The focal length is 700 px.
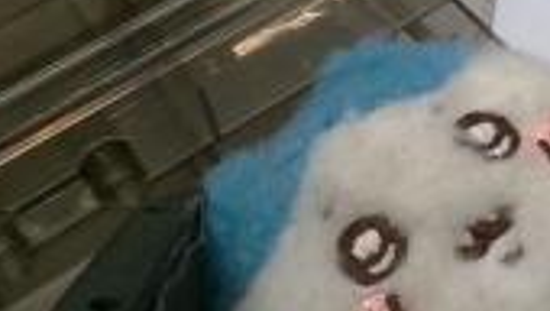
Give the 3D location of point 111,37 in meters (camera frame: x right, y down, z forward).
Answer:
(-0.029, -0.021, 0.137)

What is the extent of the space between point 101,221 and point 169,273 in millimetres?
66

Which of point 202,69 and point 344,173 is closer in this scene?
point 344,173

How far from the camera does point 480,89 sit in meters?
0.08

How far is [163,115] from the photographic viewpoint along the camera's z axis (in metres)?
0.14

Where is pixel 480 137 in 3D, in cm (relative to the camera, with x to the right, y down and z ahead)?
(2.3, -0.2, 7.7)

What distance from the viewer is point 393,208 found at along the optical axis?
7.3cm

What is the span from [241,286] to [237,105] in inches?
3.22

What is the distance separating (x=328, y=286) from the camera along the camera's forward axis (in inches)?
2.82

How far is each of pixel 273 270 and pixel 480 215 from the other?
0.02 meters

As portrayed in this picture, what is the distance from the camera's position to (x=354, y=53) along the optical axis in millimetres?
94

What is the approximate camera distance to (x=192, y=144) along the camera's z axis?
0.511 feet

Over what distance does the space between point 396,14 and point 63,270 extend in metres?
0.09

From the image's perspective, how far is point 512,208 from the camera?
7.2 centimetres

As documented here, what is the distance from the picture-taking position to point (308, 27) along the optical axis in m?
0.15

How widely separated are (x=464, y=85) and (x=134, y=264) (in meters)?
0.04

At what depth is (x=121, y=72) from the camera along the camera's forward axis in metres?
0.13

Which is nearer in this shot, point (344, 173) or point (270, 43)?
point (344, 173)

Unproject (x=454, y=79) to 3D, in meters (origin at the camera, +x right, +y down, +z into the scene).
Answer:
(0.021, -0.009, 0.083)

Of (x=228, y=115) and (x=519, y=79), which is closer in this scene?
(x=519, y=79)
